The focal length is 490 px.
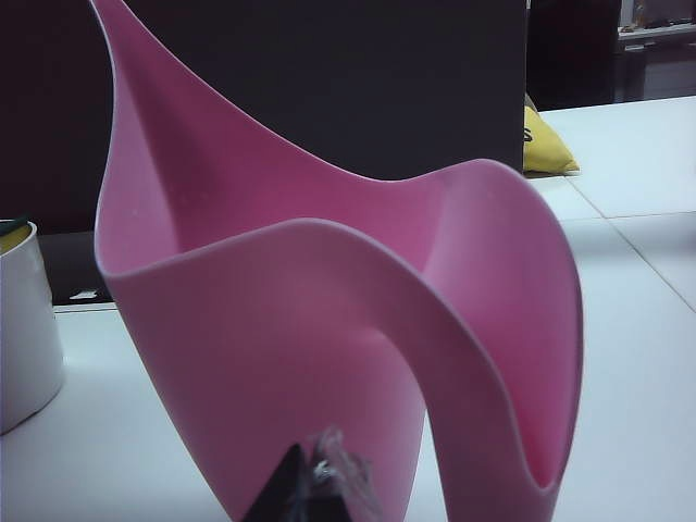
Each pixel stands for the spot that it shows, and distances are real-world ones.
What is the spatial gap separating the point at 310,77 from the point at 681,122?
85.5 cm

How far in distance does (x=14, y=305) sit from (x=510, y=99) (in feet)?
1.686

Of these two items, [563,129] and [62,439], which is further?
[563,129]

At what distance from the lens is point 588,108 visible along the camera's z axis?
49.78 inches

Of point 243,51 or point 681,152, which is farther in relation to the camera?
point 681,152

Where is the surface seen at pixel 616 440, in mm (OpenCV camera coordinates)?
(161, 111, 305)

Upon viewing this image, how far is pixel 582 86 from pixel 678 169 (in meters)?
2.899

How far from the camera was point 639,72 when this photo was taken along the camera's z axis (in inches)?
167.65

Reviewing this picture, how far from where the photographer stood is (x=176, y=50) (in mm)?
559

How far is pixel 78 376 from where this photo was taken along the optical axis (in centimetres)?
44.1

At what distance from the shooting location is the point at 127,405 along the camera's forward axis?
0.395 meters

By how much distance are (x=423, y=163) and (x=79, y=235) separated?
0.481 metres

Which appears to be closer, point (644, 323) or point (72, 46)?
point (644, 323)

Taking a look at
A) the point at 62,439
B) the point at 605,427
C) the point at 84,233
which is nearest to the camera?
the point at 605,427

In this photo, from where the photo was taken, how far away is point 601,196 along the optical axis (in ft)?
2.252

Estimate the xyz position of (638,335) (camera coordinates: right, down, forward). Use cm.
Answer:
(22.7, 6.1, 39.7)

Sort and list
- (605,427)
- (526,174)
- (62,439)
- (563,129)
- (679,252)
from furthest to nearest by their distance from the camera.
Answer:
(563,129) → (526,174) → (679,252) → (62,439) → (605,427)

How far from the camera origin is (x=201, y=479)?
31.7cm

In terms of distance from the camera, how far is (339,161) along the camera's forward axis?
1.987ft

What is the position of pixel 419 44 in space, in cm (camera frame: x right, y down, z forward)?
(7.1, -23.4, 53.9)

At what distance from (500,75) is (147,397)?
1.567 ft

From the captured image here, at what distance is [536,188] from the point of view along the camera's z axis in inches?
29.57

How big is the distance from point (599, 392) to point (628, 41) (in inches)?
188.55
